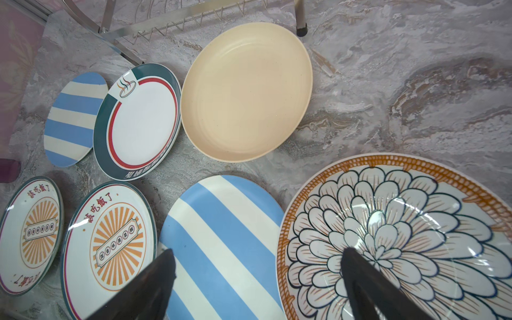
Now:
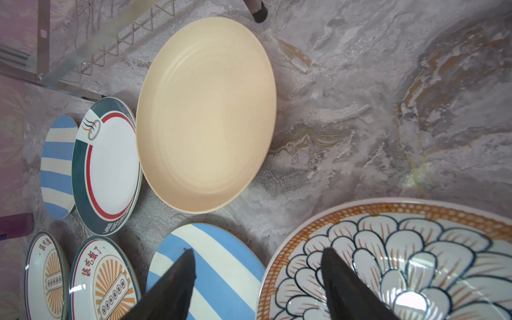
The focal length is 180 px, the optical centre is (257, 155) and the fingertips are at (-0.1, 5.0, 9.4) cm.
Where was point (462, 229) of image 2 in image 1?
[423, 176]
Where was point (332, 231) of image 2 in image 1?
[341, 178]
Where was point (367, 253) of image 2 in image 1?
[361, 200]
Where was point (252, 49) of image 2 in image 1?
[295, 52]
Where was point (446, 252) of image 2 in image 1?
[412, 197]
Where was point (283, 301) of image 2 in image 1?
[297, 230]
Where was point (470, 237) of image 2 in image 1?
[426, 183]
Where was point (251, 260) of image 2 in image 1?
[271, 206]
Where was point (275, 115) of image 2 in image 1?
[309, 100]
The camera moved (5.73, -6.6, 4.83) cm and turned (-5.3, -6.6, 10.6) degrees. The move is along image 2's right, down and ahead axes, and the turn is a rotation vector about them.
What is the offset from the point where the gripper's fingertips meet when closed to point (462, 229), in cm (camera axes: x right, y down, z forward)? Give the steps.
Match in image 1: (423, 176)
Lens distortion: small
Corrected for the turn = (423, 176) rotated by (5.3, 6.6, -10.6) degrees = (466, 124)
Disparity in y = 124 − 229 = -105 px
Pixels from centre = 124 − 155 = -31 px
Depth = (focal length × move down − pixels from centre × move ahead) ÷ disparity = (180 × (-6.6) − (-31) × 4.83) ÷ (-105) = (-1188 − (-149.73)) ÷ (-105) = -1038.27 ÷ (-105) = 9.9 cm
Right of the camera ≈ 11.3 cm
Down from the camera ≈ 3.8 cm
From the fingertips = (right, down, depth) − fingertips = (11.3, 3.8, 9.9) − (-0.1, 5.0, 9.4) = (11.4, -1.2, 0.5) cm
Between the fingers? no
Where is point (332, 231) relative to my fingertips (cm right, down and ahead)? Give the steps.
Match in image 1: (341, 178)
Lens distortion: small
Corrected for the turn = (341, 178) rotated by (5.3, 6.6, -10.6) degrees = (369, 143)
Disparity in y = 143 − 231 = -88 px
Pixels from centre = 143 − 155 = -12 px
Depth = (focal length × move down − pixels from centre × move ahead) ÷ disparity = (180 × (-6.6) − (-12) × 4.83) ÷ (-88) = (-1188 − (-57.96)) ÷ (-88) = -1130.04 ÷ (-88) = 12.8 cm
Right of the camera ≈ 5.3 cm
Down from the camera ≈ 5.0 cm
From the fingertips = (right, down, depth) − fingertips = (5.3, 5.0, 12.8) − (-0.1, 5.0, 9.4) = (5.4, 0.0, 3.4) cm
Between the fingers? no
